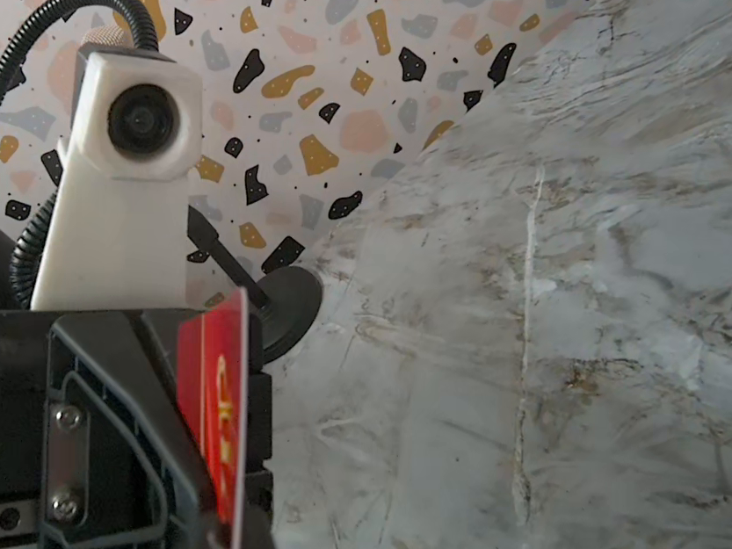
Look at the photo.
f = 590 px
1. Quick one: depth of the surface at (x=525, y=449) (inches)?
The image puts the surface at (x=525, y=449) at a depth of 15.8 inches.
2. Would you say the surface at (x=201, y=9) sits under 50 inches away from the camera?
yes
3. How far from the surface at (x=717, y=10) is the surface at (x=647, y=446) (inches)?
The vector from the surface at (x=647, y=446) to the surface at (x=717, y=10) has a length of 15.7 inches.
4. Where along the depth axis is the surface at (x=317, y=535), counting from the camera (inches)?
The image puts the surface at (x=317, y=535) at a depth of 17.0 inches.
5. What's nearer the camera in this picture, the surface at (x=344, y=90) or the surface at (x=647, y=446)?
When the surface at (x=344, y=90) and the surface at (x=647, y=446) are compared by distance to the camera, the closer is the surface at (x=647, y=446).
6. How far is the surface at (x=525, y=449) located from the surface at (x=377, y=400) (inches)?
The direct distance between the surface at (x=525, y=449) and the surface at (x=377, y=400) works out to 4.7 inches.
